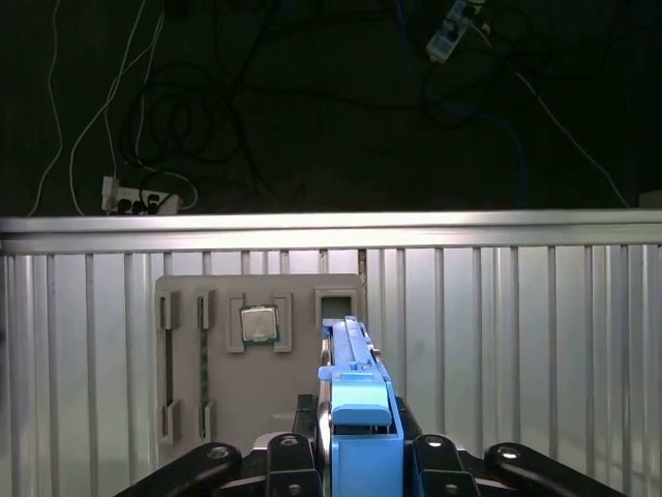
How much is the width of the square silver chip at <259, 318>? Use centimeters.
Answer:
3.4 centimeters
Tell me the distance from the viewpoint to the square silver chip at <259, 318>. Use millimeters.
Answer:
400 millimeters
